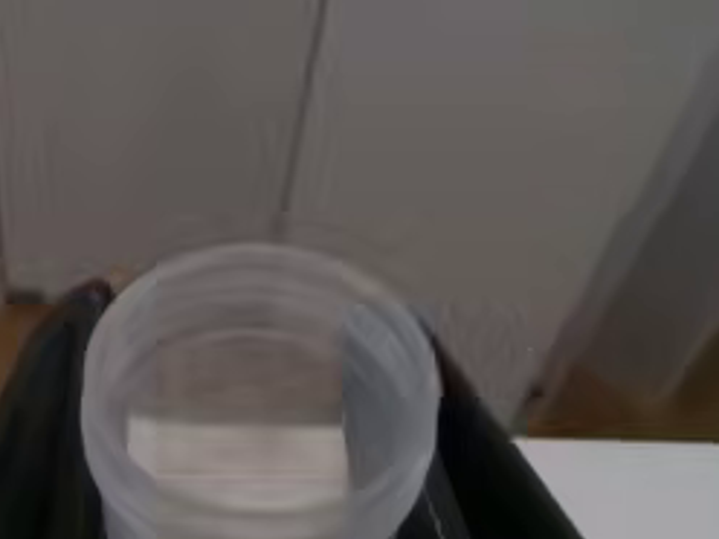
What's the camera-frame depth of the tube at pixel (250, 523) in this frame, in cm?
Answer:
8.3 cm
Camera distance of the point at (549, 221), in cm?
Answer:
105.4 cm
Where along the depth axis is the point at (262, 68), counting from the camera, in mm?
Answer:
1126 mm
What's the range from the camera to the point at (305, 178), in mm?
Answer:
1228 mm
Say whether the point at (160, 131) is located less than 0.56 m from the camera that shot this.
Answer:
no
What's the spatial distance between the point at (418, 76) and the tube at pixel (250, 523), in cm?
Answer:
100.7 cm
